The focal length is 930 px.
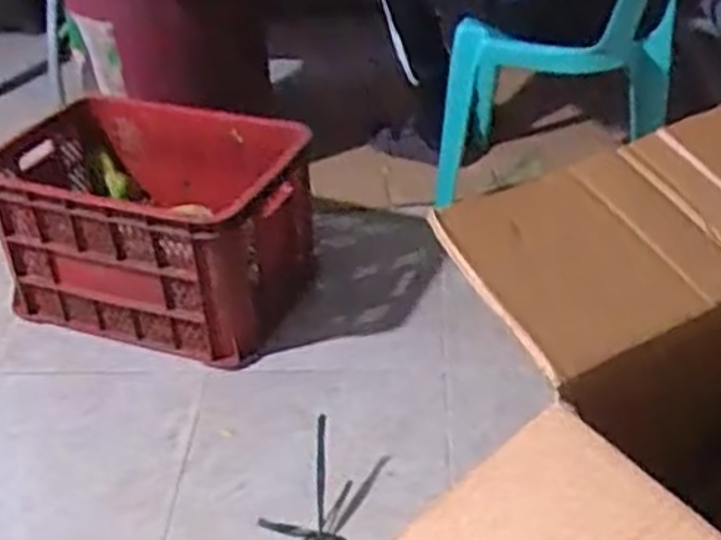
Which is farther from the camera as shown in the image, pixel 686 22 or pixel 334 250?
pixel 686 22

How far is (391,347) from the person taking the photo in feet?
5.395

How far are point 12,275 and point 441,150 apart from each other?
937 mm

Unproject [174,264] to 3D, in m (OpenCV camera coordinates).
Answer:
(-0.300, -0.008, 1.507)

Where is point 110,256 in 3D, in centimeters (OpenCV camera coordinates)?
(-41.1, -2.3, 154.4)

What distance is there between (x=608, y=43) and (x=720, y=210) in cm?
97.3

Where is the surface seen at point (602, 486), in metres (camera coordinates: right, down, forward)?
(0.123, 0.110, 0.468)

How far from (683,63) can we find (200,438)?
5.344 ft

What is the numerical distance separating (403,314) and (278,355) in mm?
245

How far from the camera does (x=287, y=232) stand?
1.655 meters

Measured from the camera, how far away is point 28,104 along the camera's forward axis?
8.552ft

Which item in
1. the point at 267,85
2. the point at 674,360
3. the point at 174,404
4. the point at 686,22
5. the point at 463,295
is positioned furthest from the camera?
the point at 267,85

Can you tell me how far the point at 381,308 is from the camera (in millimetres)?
1743

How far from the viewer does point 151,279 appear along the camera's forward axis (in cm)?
154.3

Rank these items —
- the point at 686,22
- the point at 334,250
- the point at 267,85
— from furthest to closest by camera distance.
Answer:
the point at 267,85 > the point at 686,22 > the point at 334,250

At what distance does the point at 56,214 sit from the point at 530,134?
1.272 meters

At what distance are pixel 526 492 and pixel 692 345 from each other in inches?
7.06

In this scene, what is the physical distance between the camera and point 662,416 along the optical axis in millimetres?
629

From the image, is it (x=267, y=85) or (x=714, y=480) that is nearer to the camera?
(x=714, y=480)

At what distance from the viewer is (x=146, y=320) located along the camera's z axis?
1.610 metres

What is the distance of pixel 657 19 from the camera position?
1605mm

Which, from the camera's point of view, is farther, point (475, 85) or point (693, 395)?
point (475, 85)

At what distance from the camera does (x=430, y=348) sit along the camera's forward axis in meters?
1.630
